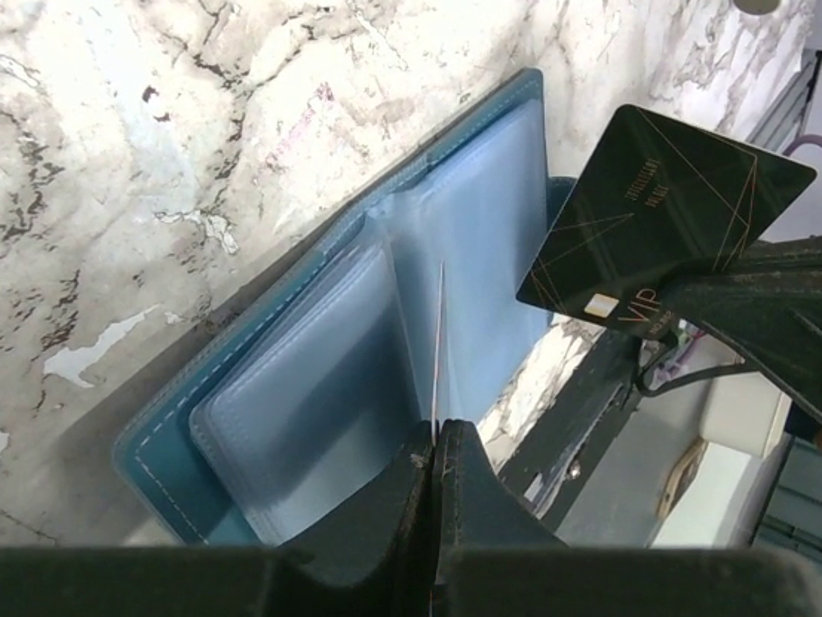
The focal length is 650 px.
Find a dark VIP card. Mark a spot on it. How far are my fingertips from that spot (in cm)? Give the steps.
Where the fingertips would meet: at (440, 434), depth: about 14.9 cm
Dark VIP card: at (681, 190), depth: about 17.2 cm
Forward = object depth - fingertip depth = 17.2 - 14.9 = 2.3 cm
Right of the fingertips: about 6.3 cm
Down from the fingertips: about -6.2 cm
Distance = sqrt(forward^2 + right^2 + down^2) = sqrt(2.3^2 + 6.3^2 + (-6.2)^2) = 9.1 cm
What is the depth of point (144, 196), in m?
0.11
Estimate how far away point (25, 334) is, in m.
0.10
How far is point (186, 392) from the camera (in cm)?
11.3
